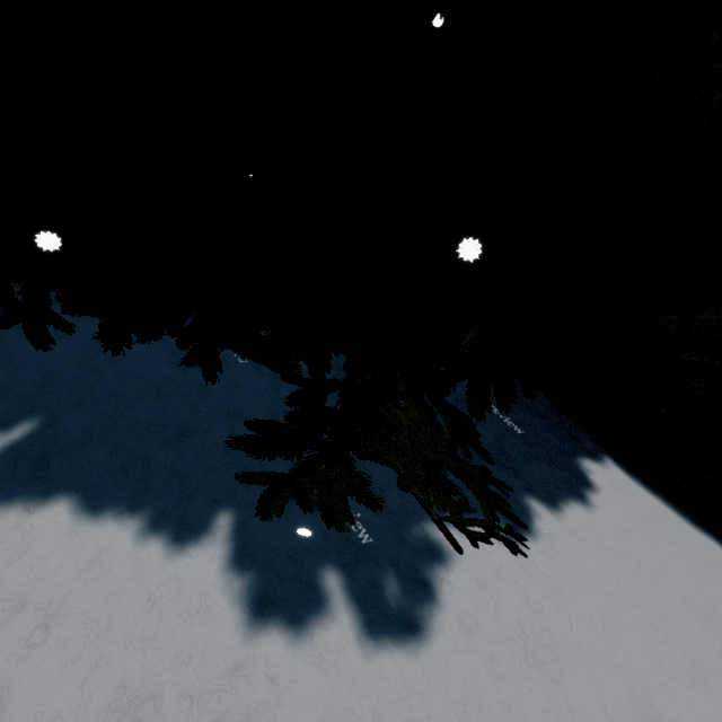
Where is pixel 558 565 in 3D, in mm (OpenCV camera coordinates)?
(1839, 1902, 3354)

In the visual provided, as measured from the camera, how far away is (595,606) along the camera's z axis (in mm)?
3139

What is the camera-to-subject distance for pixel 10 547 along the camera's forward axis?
8.37ft

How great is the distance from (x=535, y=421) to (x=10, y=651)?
17.3 ft

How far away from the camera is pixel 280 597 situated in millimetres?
2686

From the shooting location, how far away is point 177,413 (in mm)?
3707

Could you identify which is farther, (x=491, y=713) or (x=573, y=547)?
(x=573, y=547)

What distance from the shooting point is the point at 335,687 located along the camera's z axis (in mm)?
2371

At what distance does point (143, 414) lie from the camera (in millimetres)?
3605

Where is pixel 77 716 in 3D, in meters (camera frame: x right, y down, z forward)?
(-1.60, 2.00, 2.03)

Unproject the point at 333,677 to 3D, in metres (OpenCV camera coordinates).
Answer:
(-0.18, 2.11, 2.41)

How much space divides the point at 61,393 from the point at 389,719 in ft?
12.9

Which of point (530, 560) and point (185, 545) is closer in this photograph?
point (185, 545)

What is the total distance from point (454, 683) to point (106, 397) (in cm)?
391

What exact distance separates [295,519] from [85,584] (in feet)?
4.89

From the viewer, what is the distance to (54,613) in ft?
7.68

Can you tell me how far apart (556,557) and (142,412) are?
427 cm

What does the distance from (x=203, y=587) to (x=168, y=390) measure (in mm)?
2054

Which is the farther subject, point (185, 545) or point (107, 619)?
point (185, 545)

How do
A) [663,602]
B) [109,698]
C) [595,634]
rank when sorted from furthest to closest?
[663,602], [595,634], [109,698]

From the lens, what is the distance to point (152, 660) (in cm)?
228

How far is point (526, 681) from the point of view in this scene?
262 centimetres

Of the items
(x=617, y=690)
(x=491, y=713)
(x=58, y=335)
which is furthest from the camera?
(x=58, y=335)
